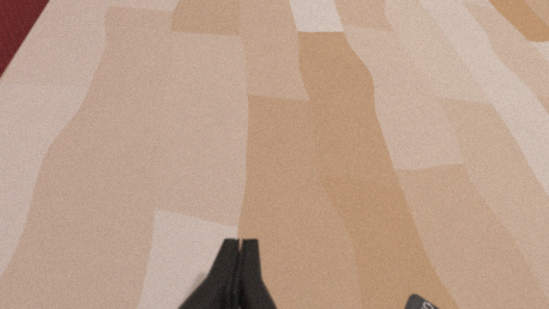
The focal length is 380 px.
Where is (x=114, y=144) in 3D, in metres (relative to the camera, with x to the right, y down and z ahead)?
(-0.080, -0.005, 0.190)

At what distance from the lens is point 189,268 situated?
155mm

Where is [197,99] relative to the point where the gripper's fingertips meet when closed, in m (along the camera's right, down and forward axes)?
(-0.032, -0.068, 0.081)

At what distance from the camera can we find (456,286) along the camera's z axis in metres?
0.170

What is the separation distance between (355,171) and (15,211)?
159mm

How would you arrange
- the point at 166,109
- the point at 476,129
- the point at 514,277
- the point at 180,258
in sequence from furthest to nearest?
the point at 476,129 → the point at 166,109 → the point at 514,277 → the point at 180,258

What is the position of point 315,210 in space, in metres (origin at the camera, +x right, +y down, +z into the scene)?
(0.020, 0.027, 0.184)

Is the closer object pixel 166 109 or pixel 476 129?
pixel 166 109

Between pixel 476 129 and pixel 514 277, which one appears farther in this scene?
pixel 476 129

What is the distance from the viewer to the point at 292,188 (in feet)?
0.627

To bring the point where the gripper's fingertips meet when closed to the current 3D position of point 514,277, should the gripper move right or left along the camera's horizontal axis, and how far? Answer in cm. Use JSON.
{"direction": "right", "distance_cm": 12.4}

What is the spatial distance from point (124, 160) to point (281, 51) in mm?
139

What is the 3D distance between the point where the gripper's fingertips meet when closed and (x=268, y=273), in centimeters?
2.4

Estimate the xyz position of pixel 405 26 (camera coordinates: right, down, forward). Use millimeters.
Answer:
(113, -110, 329)

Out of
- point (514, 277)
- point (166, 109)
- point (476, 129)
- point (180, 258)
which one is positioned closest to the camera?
point (180, 258)

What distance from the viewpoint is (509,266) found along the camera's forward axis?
182mm

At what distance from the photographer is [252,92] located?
23.5 cm

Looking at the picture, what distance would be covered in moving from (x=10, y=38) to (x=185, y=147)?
0.295m

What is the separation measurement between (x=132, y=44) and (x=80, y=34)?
33 mm

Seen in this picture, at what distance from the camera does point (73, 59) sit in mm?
227

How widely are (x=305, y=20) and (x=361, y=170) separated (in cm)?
15.4

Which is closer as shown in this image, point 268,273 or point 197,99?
point 268,273

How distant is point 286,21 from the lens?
0.300m

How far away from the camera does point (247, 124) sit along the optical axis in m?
0.216

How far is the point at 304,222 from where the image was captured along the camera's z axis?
17.9 cm

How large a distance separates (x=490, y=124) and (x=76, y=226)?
0.825 ft
